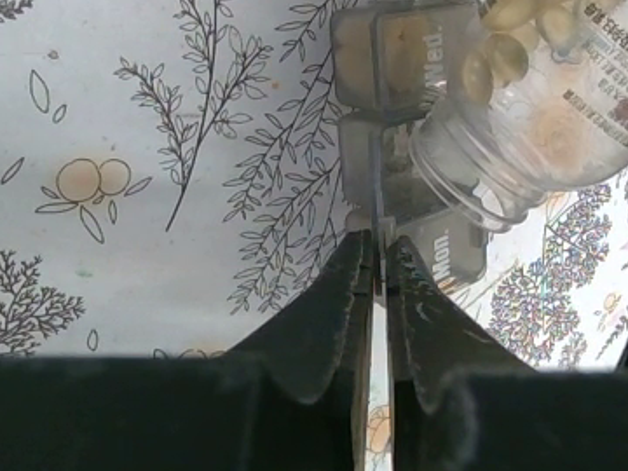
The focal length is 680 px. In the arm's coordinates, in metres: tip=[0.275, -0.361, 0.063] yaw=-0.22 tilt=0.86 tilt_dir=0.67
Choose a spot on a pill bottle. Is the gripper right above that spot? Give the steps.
Pill bottle: at (548, 105)
Spot straight below the gripper: (274, 198)
Error right in the image ≈ 0.034 m
Error up in the image ≈ 0.031 m
Image right, in the arm's axes = (cos(yaw), sin(yaw)) = (cos(-0.22), sin(-0.22)) = (0.976, -0.218)
Image up, in the arm's axes = (-sin(yaw), cos(yaw)) = (0.218, 0.976)
Move = error right * image right + error up * image up = 0.034 * (0.976, -0.218) + 0.031 * (0.218, 0.976) = (0.040, 0.023) m
Goal = tip + move = (0.275, -0.361) + (0.040, 0.023) = (0.315, -0.338) m
Distance to move = sqrt(0.040^2 + 0.023^2) = 0.046 m
Lined up (within 0.02 m)? 0.046 >= 0.02, so no
